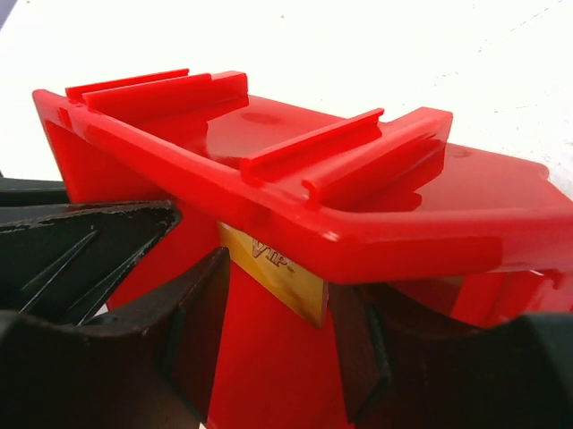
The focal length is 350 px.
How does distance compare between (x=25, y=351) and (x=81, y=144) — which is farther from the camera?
(x=81, y=144)

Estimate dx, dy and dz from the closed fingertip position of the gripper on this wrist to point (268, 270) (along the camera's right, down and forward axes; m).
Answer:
(-0.006, 0.010, 0.031)

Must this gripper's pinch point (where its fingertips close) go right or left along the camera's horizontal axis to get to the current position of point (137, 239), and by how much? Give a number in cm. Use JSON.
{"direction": "left", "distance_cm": 6.5}

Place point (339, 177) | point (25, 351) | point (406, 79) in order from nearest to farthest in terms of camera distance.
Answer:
point (25, 351)
point (339, 177)
point (406, 79)

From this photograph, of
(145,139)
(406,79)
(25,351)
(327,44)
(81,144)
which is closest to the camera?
(25,351)

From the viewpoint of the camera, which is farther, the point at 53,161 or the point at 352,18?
the point at 53,161

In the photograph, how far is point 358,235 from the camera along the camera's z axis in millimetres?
60

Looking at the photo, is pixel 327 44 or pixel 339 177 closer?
pixel 339 177

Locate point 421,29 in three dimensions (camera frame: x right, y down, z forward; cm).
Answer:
(7.7, -10.4, 19.6)

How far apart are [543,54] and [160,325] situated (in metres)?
0.207

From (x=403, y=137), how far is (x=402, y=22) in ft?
0.476

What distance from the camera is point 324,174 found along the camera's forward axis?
0.233 ft

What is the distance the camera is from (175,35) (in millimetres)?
275

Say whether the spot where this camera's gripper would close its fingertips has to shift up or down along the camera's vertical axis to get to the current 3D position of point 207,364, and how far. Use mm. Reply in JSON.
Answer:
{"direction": "down", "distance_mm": 28}

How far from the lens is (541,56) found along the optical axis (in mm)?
170

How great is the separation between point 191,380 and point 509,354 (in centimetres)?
7.5

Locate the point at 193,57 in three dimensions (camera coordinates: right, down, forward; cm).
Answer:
(-6.8, -11.8, 26.4)

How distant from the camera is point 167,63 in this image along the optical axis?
0.274 m

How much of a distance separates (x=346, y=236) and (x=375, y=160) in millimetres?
29

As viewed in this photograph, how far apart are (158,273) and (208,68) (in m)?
0.156

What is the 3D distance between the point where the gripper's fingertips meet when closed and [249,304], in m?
0.049

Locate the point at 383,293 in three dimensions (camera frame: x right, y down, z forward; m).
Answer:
(0.027, 0.022, 0.095)

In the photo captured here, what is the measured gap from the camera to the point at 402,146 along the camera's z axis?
9.1 cm

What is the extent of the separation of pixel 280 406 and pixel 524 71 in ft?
0.646

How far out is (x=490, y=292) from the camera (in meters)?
0.094

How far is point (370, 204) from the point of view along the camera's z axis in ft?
0.259

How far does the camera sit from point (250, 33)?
245mm
